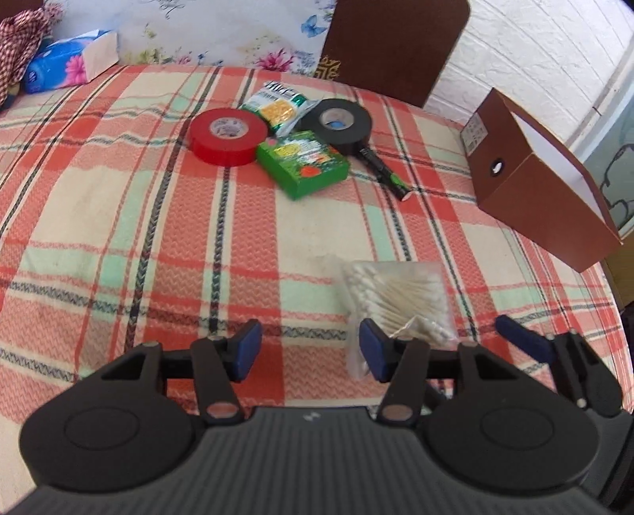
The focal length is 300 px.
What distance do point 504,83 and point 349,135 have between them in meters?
0.447

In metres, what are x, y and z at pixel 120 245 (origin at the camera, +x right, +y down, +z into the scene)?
(-0.130, -0.007, 0.174)

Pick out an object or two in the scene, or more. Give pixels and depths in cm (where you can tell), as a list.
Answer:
- brown box (542, 190): 26.4 cm
- black tape roll (338, 125): 28.7 cm
- black-green pen (386, 177): 28.8 cm
- green box (304, 163): 23.9 cm
- checked cloth (19, 35)
- snack packet (276, 106): 27.2 cm

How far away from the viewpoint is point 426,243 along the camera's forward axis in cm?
25.9

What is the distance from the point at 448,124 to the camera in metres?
0.433

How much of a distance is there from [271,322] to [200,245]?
0.072 meters

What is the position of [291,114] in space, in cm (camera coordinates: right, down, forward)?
(-1.8, -14.2, 27.3)

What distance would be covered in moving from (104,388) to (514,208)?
40.7 centimetres

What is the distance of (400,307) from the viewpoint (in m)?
0.182

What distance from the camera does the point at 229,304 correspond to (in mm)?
177

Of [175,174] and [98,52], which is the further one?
[98,52]

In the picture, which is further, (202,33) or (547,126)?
(547,126)

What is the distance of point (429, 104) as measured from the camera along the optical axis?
1.589 feet

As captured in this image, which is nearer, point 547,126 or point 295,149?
point 295,149

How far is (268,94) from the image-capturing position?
0.278 meters

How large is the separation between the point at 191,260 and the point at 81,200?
11.4cm

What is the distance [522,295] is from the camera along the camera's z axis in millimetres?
263

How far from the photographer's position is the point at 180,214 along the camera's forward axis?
0.203 m
